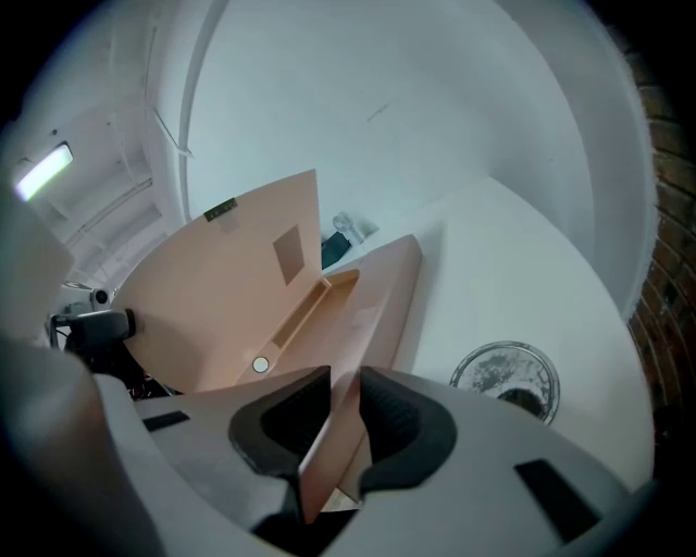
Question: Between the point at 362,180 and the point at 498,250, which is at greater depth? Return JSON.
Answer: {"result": "point at 362,180"}

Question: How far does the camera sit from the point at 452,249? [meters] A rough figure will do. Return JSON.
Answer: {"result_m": 0.21}

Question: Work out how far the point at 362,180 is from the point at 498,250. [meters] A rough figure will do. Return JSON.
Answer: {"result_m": 0.46}

